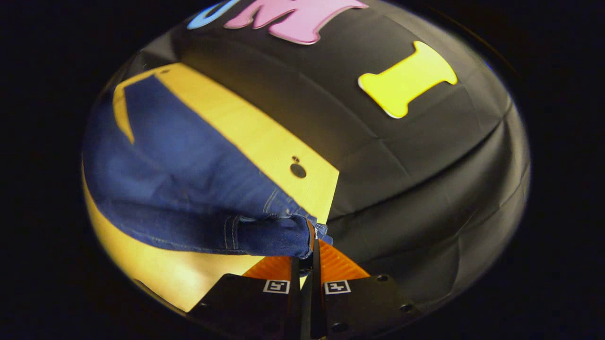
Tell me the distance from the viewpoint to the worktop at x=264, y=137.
About 44 centimeters.
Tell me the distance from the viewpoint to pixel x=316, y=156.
About 55 centimeters.
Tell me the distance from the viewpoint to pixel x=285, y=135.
About 50 centimeters.
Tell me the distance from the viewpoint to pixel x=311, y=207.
About 41 centimeters.
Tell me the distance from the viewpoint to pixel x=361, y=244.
About 62 centimeters.
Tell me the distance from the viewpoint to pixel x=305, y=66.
About 30 centimeters.
